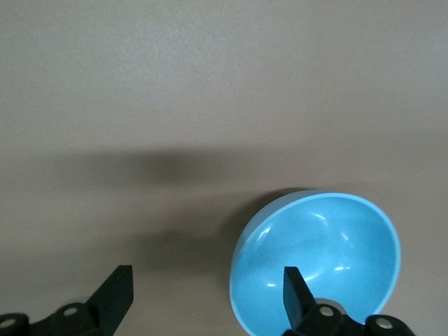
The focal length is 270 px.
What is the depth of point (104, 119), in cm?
19.8
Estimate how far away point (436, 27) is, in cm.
22.1
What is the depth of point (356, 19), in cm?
20.9
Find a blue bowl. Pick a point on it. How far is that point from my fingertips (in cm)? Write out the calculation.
Where the fingertips would meet: at (209, 273), depth: about 16.4 cm
Blue bowl: at (341, 241), depth: about 23.6 cm
Ahead = object depth - fingertip depth = 23.6 - 16.4 = 7.2 cm
Right of the fingertips: about 11.1 cm
Down from the fingertips: about 0.0 cm
Total distance = sqrt(ahead^2 + right^2 + down^2) = sqrt(7.2^2 + 11.1^2 + 0.0^2) = 13.2 cm
